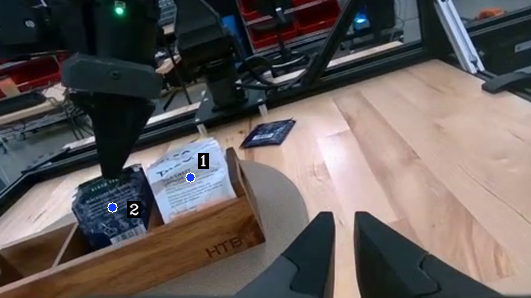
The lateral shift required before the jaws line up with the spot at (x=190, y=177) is eleven centimetres left.
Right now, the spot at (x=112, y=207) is twenty-seven centimetres from the gripper tips.
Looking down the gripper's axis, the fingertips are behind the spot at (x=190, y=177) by eighteen centimetres.
